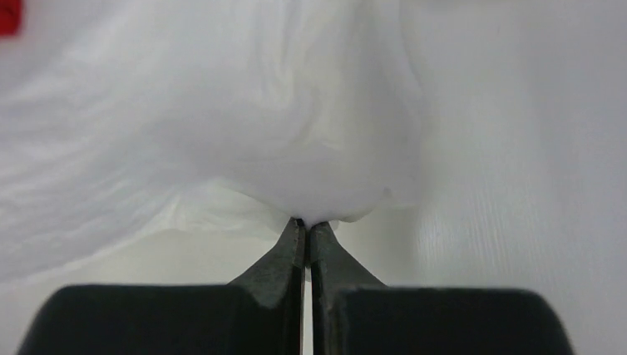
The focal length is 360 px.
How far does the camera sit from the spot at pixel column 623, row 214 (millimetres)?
~336 millimetres.

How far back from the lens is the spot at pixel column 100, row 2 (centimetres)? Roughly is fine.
~46 centimetres.

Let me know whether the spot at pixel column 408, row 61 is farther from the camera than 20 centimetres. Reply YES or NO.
YES.

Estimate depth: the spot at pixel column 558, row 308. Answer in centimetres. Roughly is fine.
~34 centimetres.

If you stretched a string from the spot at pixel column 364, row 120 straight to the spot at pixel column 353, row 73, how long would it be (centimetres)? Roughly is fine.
~5 centimetres.

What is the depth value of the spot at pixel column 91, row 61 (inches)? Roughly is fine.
~18 inches.

